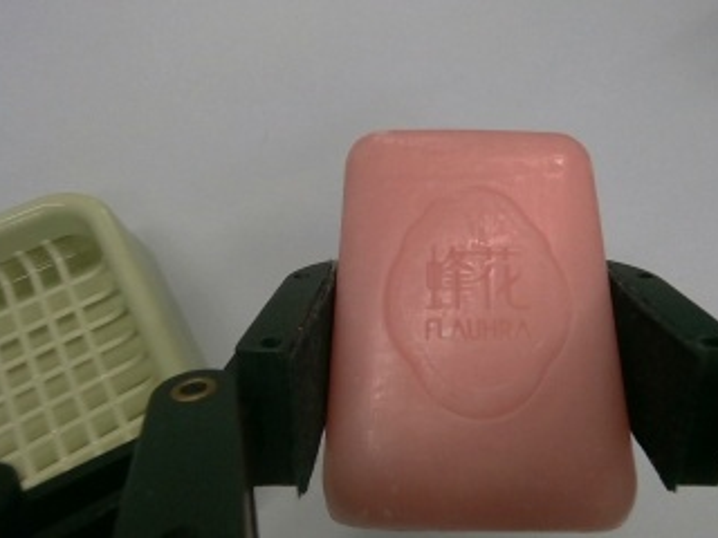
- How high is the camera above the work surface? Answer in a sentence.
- The camera is at 17.3 cm.
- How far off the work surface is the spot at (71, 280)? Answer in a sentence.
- It's 1.6 cm up.
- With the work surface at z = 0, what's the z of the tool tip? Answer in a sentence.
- I'd estimate 7.2 cm.
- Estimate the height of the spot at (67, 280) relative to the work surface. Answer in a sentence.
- It's 1.6 cm up.
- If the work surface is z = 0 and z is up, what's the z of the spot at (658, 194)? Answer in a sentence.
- It's 0.0 cm up.
